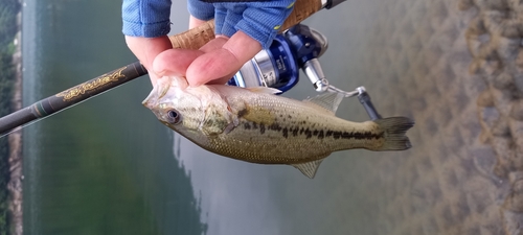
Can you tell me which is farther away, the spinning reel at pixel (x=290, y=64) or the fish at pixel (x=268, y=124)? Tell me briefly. Farther: the spinning reel
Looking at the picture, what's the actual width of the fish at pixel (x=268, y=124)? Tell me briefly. Approximately 1.9 inches.
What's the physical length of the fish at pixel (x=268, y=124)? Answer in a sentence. I make the fish at pixel (x=268, y=124) about 6.9 inches.
